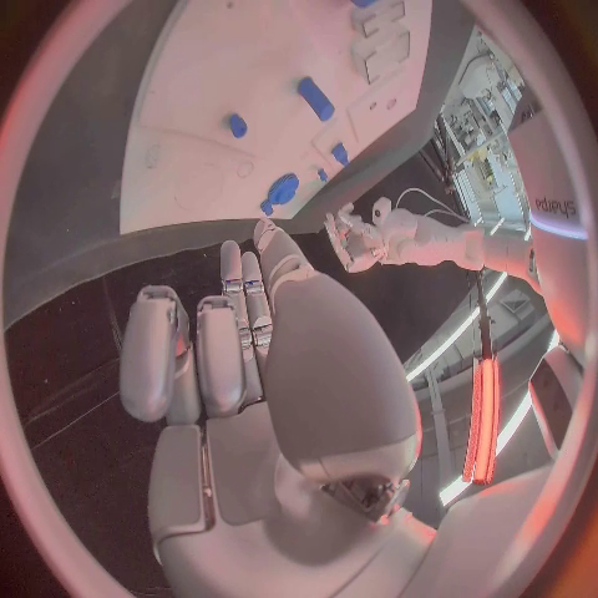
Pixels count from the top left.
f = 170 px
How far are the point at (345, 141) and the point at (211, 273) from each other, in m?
Somewhere around 0.73 m.
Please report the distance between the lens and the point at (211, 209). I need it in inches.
Around 9 in.
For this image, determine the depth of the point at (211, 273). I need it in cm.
I'd say 76 cm.
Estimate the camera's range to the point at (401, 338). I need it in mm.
Estimated at 1052 mm.
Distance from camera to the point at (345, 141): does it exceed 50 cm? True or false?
False.
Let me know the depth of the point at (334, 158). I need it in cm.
About 28 cm from the camera.
